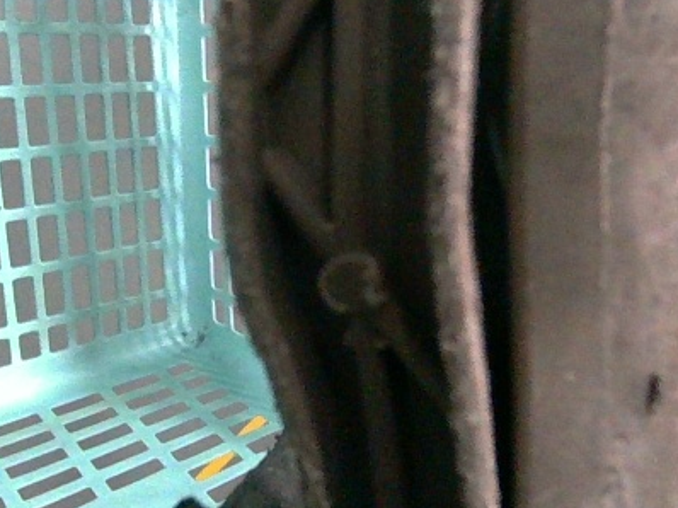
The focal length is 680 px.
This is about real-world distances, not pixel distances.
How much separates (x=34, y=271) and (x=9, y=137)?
63 millimetres

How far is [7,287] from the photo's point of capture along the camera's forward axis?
0.308 meters

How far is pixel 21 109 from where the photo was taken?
29.0 cm

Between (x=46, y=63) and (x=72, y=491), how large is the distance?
184 mm

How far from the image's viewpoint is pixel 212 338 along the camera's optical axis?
0.355 meters

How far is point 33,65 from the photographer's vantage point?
289 millimetres

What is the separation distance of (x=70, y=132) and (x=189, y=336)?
0.403 ft

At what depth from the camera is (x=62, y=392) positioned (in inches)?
12.76

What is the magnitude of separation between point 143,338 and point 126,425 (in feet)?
0.156

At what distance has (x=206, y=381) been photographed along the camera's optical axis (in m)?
0.363

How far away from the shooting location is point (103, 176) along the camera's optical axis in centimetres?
32.5

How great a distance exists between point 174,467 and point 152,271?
0.342 feet

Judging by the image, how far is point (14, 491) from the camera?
0.941 ft

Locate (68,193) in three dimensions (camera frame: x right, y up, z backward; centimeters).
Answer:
(-12.6, 2.8, -31.5)

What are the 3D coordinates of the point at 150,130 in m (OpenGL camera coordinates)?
(-0.094, 0.061, -0.335)

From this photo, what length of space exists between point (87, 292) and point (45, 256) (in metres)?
0.029

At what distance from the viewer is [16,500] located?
283 mm

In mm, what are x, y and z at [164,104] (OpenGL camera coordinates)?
(-86, 74, -332)
